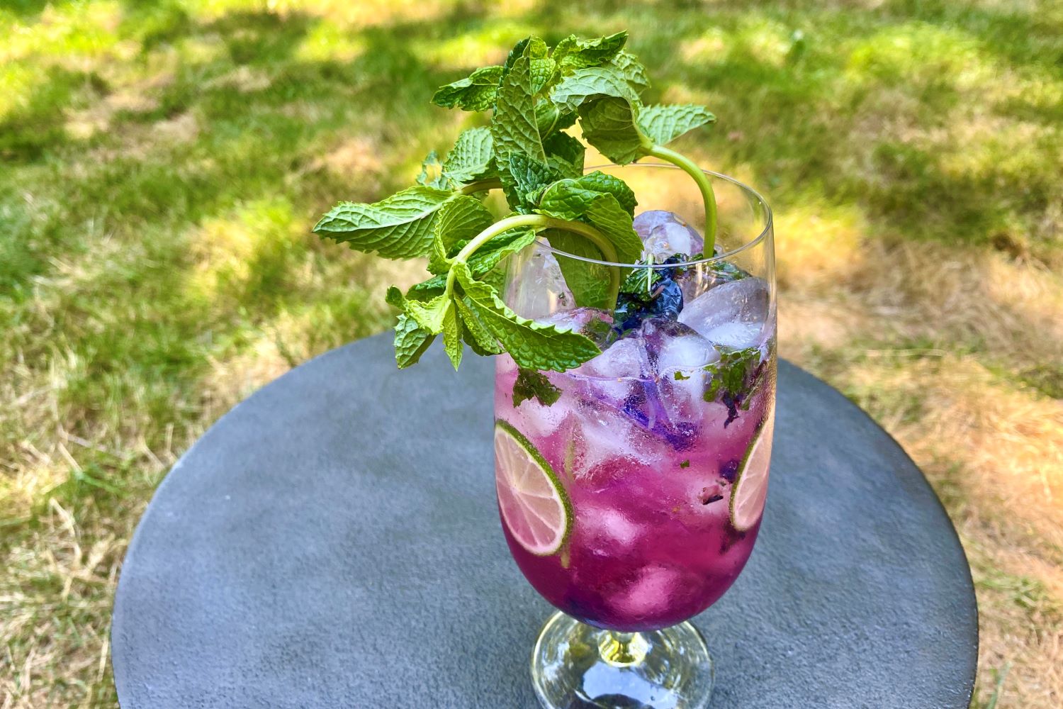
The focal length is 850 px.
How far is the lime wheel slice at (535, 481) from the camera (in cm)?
25.1
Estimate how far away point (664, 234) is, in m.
0.252
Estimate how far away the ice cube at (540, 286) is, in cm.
23.4
